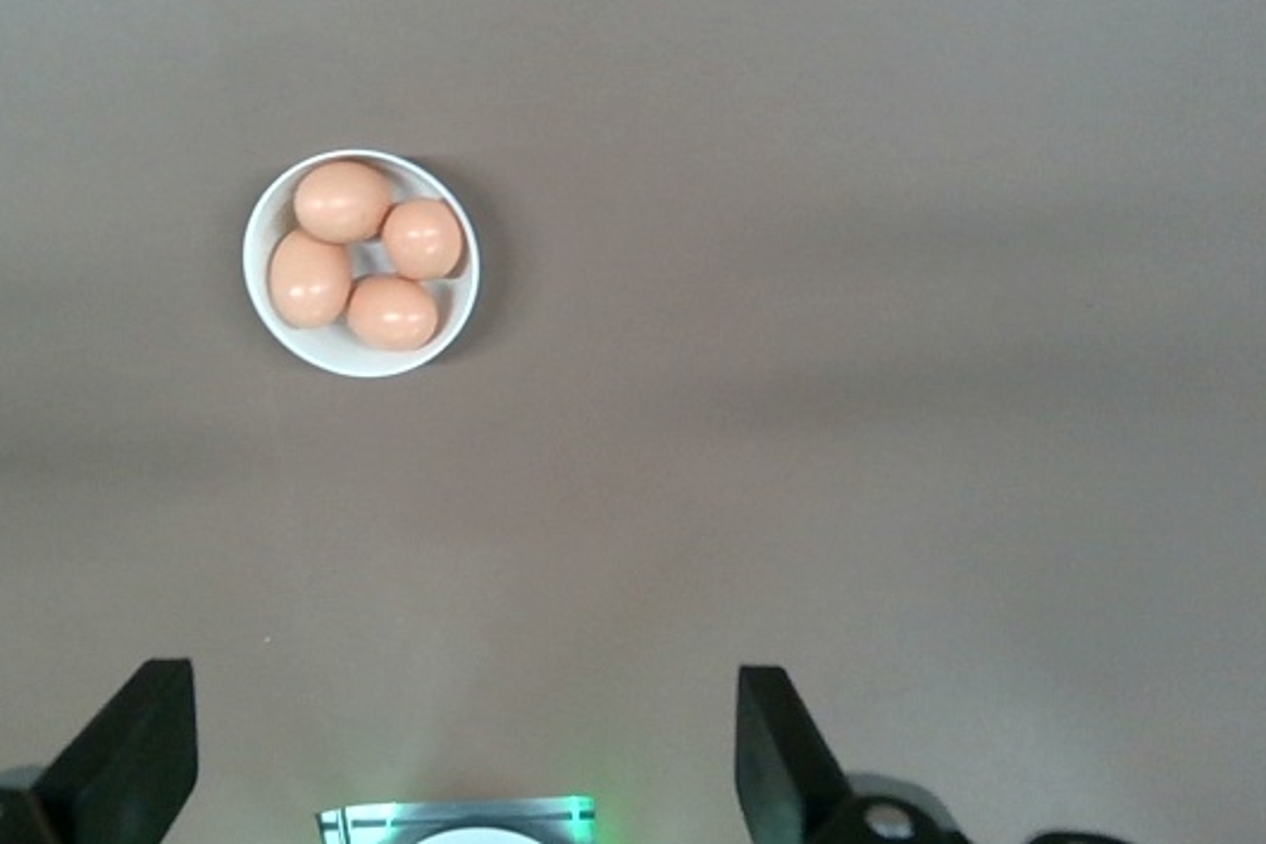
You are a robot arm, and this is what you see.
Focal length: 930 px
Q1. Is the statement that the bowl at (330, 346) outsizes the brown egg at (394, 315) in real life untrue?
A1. no

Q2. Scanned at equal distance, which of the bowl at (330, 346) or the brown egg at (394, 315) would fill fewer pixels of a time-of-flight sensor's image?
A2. the brown egg

